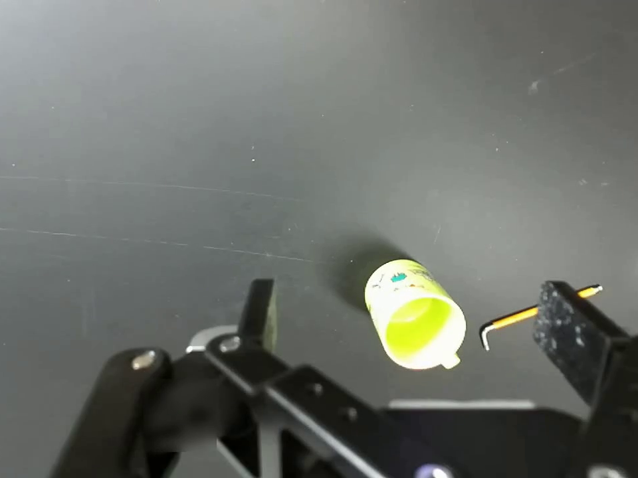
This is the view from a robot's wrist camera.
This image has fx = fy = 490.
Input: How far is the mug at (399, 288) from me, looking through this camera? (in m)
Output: Approximately 0.501 m.
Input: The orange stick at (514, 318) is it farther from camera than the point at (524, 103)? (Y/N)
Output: Y.
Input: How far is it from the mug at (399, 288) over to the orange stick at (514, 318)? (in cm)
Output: Approximately 20.0 cm.
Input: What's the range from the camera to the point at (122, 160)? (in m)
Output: Approximately 0.502 m.
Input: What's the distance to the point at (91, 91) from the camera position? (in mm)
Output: Approximately 476 mm.
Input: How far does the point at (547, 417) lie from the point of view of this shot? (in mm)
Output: Approximately 95 mm.
